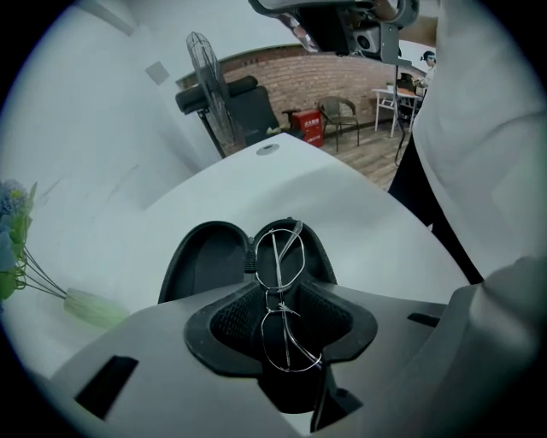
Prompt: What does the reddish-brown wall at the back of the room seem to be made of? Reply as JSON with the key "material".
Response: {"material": "brick"}

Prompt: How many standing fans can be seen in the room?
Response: One fan

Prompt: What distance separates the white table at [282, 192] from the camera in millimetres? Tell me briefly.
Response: Depth: 220 millimetres.

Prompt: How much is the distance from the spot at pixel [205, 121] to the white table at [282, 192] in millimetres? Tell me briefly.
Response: Around 902 millimetres.

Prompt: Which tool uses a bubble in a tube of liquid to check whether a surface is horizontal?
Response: A spirit level

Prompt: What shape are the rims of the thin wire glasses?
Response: The rims are rounded, close to oval.

